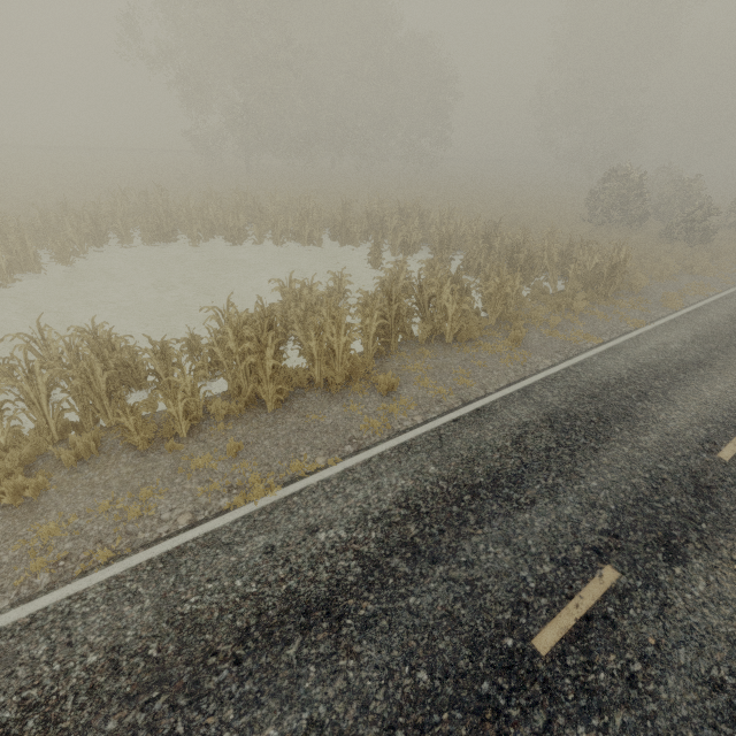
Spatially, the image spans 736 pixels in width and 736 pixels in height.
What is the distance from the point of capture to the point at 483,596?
4789 mm

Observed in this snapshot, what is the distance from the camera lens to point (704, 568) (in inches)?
208

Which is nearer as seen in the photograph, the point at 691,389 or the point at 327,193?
the point at 691,389

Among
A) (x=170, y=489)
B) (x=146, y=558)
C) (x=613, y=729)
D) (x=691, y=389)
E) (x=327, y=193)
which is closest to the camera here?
(x=613, y=729)

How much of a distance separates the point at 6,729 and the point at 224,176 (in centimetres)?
3433

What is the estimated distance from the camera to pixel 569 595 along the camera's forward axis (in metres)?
4.86

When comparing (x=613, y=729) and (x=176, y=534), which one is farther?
(x=176, y=534)

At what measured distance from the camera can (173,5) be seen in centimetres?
2488

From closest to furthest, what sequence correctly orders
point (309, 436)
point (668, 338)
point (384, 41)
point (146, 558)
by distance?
1. point (146, 558)
2. point (309, 436)
3. point (668, 338)
4. point (384, 41)

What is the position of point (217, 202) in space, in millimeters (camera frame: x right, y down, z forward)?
(-8188, -9004, 20078)

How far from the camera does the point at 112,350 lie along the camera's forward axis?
8.16m

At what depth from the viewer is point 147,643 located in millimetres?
4195

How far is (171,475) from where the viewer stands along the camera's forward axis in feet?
20.9

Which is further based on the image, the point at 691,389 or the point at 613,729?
the point at 691,389

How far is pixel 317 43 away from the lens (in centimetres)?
3058
